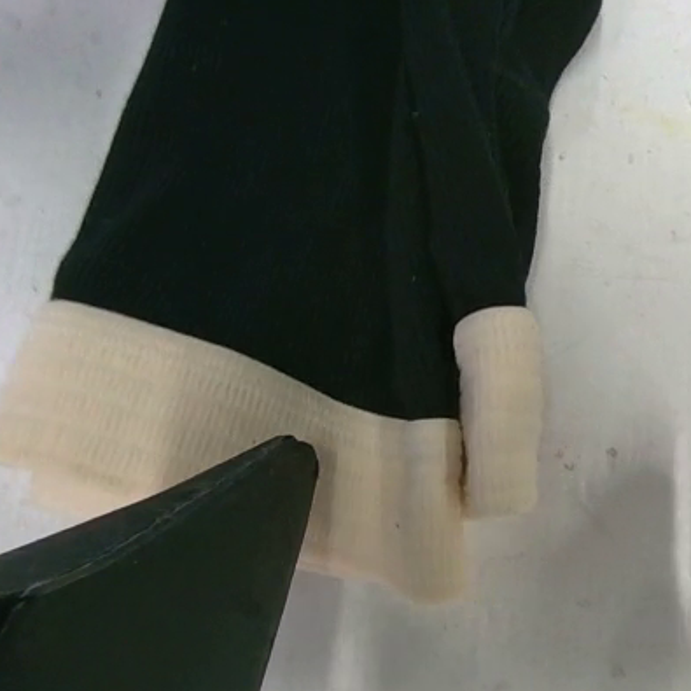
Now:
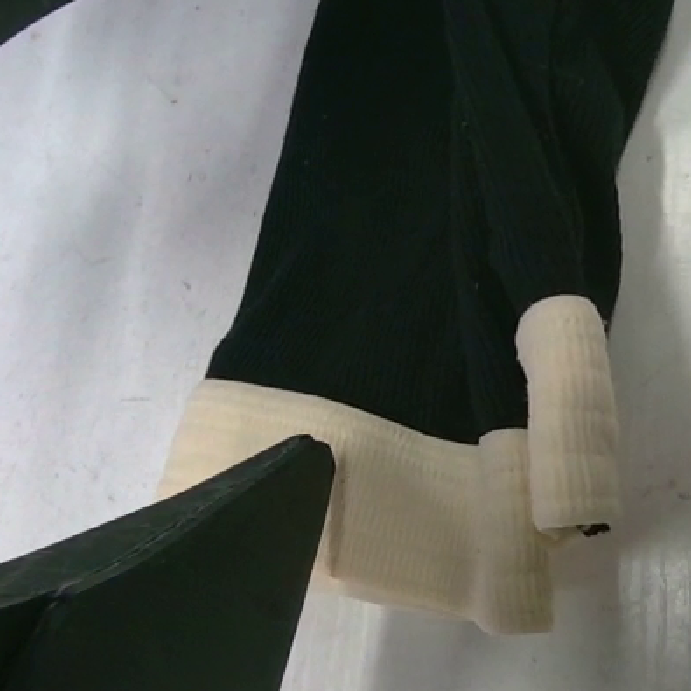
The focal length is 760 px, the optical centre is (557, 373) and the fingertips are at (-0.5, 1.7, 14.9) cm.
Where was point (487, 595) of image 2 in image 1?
[407, 567]
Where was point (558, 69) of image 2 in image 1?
[503, 70]
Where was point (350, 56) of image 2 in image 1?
out of view
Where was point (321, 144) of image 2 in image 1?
[214, 52]
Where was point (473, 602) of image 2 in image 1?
[386, 570]
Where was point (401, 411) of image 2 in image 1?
[315, 375]
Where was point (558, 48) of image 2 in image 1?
[502, 49]
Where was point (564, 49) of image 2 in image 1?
[506, 50]
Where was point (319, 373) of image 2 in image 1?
[218, 319]
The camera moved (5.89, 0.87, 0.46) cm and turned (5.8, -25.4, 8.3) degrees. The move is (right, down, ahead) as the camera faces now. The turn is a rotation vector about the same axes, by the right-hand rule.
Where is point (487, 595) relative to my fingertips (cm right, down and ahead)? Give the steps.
Same point in image 1: (407, 567)
Lens distortion: small
Without the rotation = (407, 567) rotated by (-5.8, 25.4, -8.3) degrees = (787, 653)
Shift in x = 787 - 487 = 300 px
Pixels from centre = 787 - 557 = 230 px
Depth = (focal length * move right - pixels from centre * move ahead) / shift = (760 * 5.89 - 230 * 0.46) / 300 = (4476.4 - 105.8) / 300 = 4370.6 / 300 = 14.6 cm
Right of the camera = (x - centre x) * depth / focal length = (487 - 557) * 14.6 / 760 = -1.3 cm
Down from the camera = (y - centre y) * depth / focal length = (595 - 373) * 14.6 / 760 = 4.3 cm
Offset = (right, down, depth) - fingertips = (-1.3, 4.3, 14.6) - (-0.5, 1.7, 14.9) = (-0.8, 2.6, -0.3) cm
Is that point where the fingertips would close? maybe
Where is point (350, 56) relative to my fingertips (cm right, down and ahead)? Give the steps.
Same point in image 1: out of view, so can't triangulate
Depth by eye ≈ 20.9 cm
Right of the camera = (x - centre x) * depth / focal length = (350 - 557) * 20.9 / 760 = -5.7 cm
Down from the camera = (y - centre y) * depth / focal length = (56 - 373) * 20.9 / 760 = -8.7 cm
Offset = (right, down, depth) - fingertips = (-5.7, -8.7, 20.9) - (-0.5, 1.7, 14.9) = (-5.2, -10.4, 6.0) cm
Is that point where the fingertips would close? no
